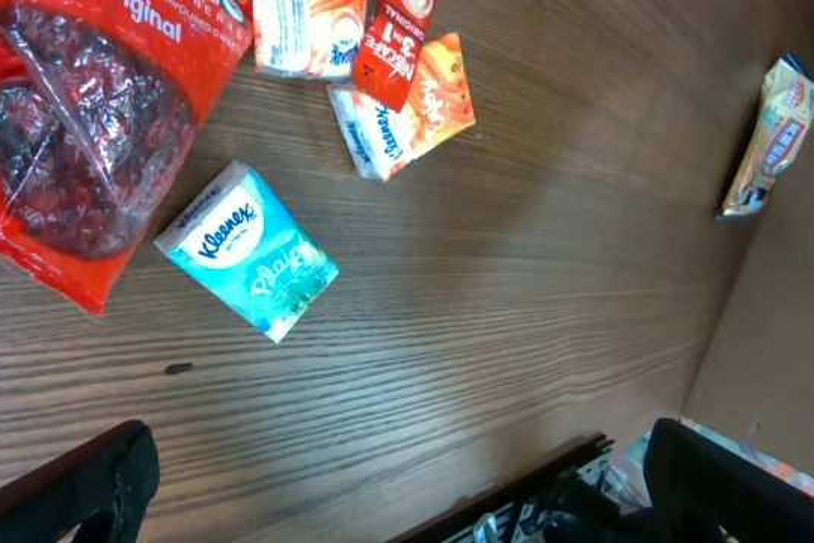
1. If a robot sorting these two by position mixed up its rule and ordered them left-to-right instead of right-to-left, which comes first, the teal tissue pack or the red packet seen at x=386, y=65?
the teal tissue pack
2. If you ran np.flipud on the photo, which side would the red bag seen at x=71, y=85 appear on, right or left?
left
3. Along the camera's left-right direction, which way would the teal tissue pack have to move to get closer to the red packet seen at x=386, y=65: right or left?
right
